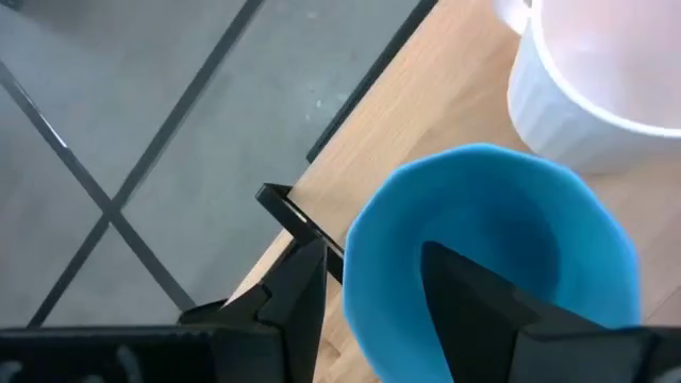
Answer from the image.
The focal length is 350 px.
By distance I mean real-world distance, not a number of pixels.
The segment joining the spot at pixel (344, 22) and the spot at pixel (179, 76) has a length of 0.8m.
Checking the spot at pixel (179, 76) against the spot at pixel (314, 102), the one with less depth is the spot at pixel (314, 102).
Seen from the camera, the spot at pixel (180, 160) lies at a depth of 1.5m.
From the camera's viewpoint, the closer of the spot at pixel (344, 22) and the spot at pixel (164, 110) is the spot at pixel (344, 22).
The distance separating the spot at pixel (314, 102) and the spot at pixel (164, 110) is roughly 0.7m.
